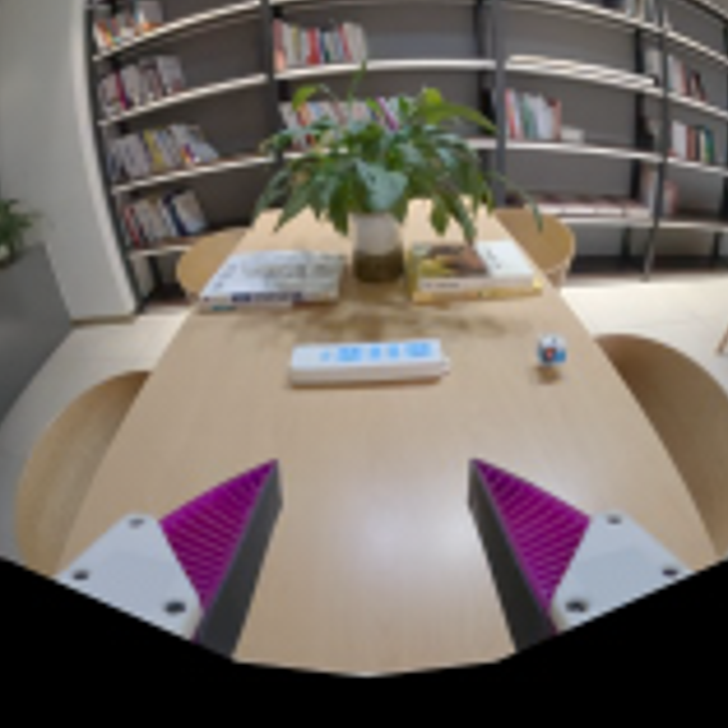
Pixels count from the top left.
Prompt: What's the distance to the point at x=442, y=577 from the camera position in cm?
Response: 31.8 centimetres

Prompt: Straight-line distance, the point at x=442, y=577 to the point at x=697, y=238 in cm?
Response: 329.6 centimetres

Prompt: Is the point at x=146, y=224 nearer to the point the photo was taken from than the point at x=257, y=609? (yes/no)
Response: no

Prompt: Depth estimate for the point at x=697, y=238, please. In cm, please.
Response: 218.7 centimetres

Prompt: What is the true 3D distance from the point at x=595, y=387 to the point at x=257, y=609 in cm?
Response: 46.8 centimetres

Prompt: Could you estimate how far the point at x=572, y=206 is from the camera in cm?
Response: 189.8 centimetres

